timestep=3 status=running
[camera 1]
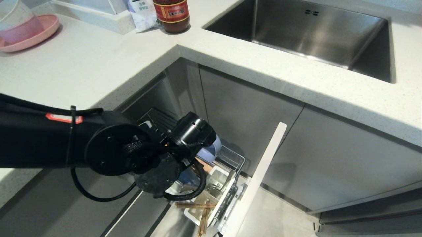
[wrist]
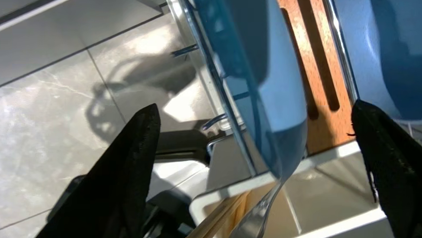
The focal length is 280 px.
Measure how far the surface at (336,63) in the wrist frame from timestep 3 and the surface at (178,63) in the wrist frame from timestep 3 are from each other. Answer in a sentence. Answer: The 3D distance between the surface at (336,63) in the wrist frame from timestep 3 and the surface at (178,63) in the wrist frame from timestep 3 comes to 0.618 meters.
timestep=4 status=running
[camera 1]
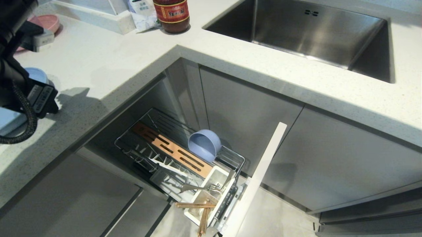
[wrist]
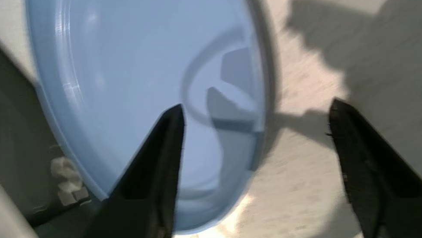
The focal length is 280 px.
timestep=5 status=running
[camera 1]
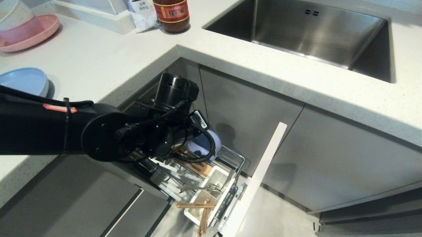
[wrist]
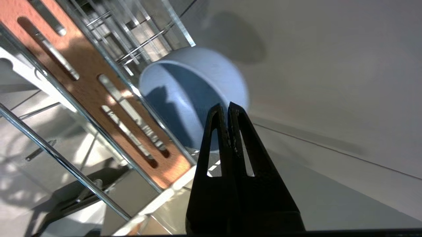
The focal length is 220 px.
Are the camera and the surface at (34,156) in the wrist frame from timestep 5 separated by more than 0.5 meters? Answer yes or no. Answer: Yes
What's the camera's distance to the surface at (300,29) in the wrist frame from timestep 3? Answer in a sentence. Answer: Seen from the camera, the surface at (300,29) in the wrist frame from timestep 3 lies at a depth of 0.198 meters.
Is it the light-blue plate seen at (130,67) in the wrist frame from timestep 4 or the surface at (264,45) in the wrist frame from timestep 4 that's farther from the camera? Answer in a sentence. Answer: Between the light-blue plate seen at (130,67) in the wrist frame from timestep 4 and the surface at (264,45) in the wrist frame from timestep 4, the object deeper in the scene is the light-blue plate seen at (130,67) in the wrist frame from timestep 4.
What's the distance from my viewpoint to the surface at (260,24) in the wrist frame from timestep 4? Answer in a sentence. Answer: The surface at (260,24) in the wrist frame from timestep 4 lies at roughly 0.130 meters from the camera.
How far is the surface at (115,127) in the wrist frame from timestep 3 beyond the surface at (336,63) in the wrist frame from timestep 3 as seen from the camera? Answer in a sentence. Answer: From the camera, the surface at (115,127) in the wrist frame from timestep 3 is more distant than the surface at (336,63) in the wrist frame from timestep 3 by 0.653 meters.
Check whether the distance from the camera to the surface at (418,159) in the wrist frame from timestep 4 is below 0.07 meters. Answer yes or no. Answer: No
